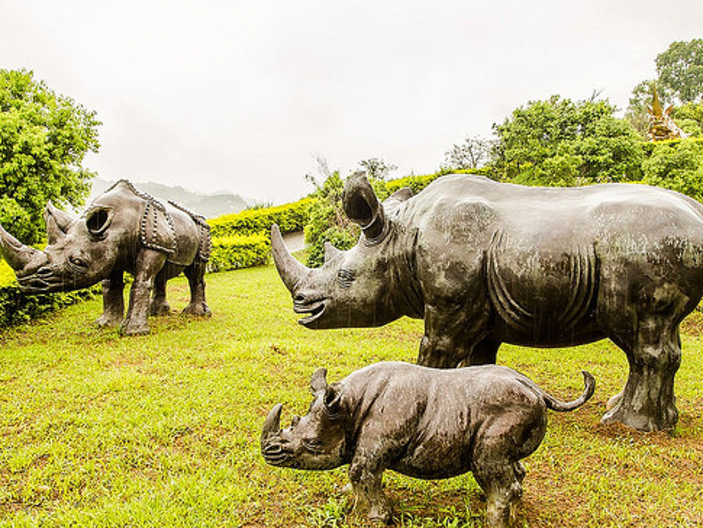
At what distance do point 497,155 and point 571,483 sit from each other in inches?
743

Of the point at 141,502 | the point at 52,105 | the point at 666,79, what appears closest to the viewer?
the point at 141,502

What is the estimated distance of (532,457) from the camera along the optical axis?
409cm

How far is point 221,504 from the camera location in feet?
11.5

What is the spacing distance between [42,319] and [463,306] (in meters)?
8.15

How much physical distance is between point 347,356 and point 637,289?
4.13m

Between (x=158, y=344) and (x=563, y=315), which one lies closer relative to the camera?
(x=563, y=315)

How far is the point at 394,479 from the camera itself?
12.4 feet

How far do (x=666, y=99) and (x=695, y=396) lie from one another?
62698 millimetres

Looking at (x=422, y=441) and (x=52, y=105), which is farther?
(x=52, y=105)

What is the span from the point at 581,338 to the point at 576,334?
0.12 m

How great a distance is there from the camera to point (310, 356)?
713 centimetres

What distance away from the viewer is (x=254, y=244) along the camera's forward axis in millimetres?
19593

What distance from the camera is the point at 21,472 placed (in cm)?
412

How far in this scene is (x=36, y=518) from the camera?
137 inches

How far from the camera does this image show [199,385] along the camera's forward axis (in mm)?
5866

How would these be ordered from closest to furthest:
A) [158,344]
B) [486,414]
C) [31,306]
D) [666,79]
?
[486,414]
[158,344]
[31,306]
[666,79]

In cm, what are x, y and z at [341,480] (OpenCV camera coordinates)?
(-7, 153, 379)

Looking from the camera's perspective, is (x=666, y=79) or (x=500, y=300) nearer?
(x=500, y=300)

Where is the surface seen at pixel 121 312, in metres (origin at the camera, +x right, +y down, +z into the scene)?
(-3.77, 0.79, 8.90)

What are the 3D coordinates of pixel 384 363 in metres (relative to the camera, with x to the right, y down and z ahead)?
(0.21, 0.62, 3.33)

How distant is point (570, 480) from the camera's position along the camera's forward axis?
374 cm

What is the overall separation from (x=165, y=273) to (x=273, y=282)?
607cm
